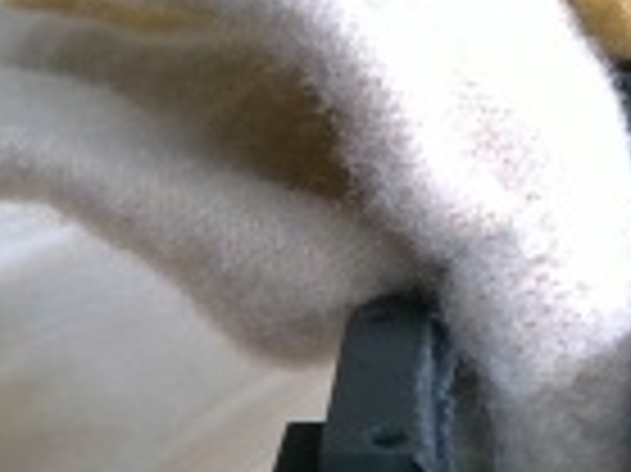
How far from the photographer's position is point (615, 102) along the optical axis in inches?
4.07

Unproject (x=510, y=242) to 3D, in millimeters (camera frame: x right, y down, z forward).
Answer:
(19, 1, 92)

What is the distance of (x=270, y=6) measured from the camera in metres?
0.095

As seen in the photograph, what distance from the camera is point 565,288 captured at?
9.1 cm

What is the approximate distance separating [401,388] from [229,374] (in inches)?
8.19

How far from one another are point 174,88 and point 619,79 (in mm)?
51

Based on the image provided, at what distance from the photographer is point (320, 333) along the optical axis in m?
0.108

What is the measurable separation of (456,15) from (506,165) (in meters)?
0.015

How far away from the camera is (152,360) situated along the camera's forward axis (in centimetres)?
27.7

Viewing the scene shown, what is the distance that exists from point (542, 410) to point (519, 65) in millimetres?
33

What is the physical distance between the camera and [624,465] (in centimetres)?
9.0

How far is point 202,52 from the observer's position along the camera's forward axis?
0.395 feet

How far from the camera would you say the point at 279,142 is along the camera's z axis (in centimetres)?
11.0

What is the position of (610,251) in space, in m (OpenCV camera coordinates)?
(0.029, 0.002, 0.093)

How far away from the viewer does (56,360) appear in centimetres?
26.4

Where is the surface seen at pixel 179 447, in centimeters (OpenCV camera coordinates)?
(-3.5, 5.7, 26.7)
